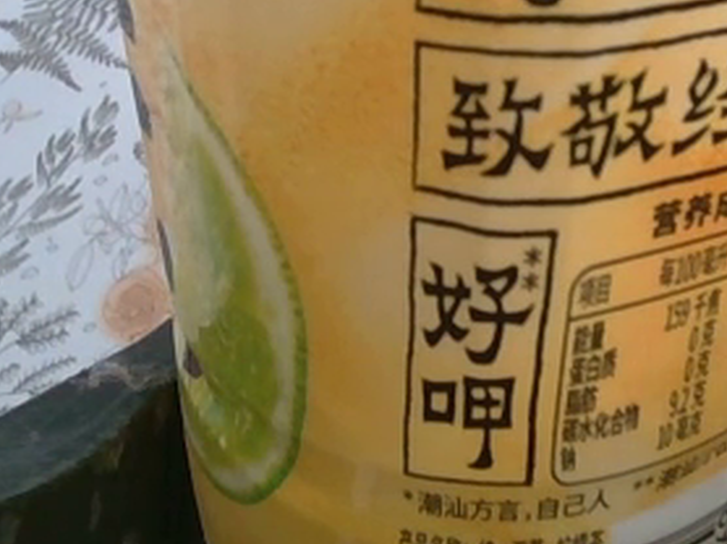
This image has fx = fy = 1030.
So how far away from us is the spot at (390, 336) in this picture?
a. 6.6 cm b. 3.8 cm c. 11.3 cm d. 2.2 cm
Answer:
a.
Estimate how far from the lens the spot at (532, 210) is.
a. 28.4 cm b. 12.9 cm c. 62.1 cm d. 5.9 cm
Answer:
d.
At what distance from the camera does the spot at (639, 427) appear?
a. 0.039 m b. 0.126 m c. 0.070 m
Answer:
c.
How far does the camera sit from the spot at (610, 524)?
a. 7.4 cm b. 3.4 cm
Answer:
a.
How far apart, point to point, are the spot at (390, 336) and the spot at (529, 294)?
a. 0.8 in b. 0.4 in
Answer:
b.
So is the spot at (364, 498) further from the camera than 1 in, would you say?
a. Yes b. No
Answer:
a.
